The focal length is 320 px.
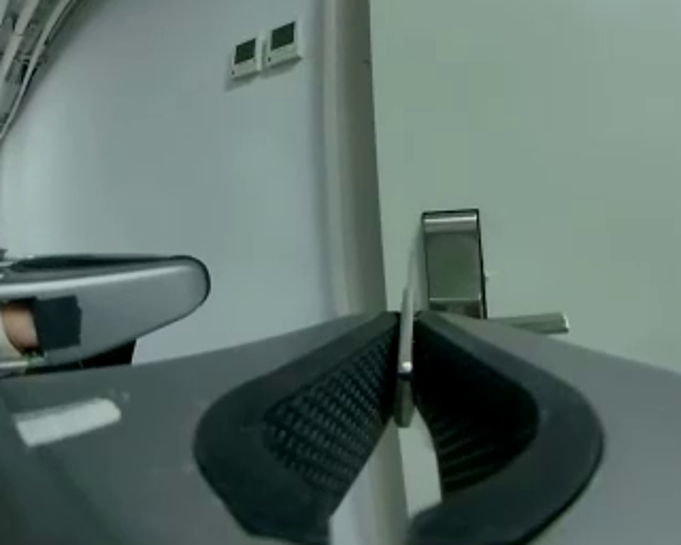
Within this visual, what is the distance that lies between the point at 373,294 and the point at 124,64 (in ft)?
3.69

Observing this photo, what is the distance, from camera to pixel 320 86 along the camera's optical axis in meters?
0.47

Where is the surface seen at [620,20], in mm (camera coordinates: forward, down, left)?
(195, -262, -315)

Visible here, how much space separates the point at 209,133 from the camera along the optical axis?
2.116 ft

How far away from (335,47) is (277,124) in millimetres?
174

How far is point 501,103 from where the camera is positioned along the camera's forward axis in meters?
0.29

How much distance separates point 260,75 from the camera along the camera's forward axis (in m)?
0.54

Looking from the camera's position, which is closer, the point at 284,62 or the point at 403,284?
the point at 403,284

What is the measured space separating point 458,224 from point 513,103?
0.511 ft

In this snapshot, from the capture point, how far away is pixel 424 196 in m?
0.36

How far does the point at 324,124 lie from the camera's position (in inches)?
18.77

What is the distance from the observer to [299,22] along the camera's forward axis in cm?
46.6

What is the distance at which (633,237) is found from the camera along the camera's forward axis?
263 mm

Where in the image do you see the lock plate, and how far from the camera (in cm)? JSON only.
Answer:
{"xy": [454, 262], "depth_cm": 36.0}

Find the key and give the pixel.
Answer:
(403,358)

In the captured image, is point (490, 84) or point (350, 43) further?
point (350, 43)

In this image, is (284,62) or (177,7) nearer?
(284,62)

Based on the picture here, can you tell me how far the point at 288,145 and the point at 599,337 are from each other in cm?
53.8

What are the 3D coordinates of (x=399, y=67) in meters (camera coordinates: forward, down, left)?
(0.335, -0.251, -0.066)
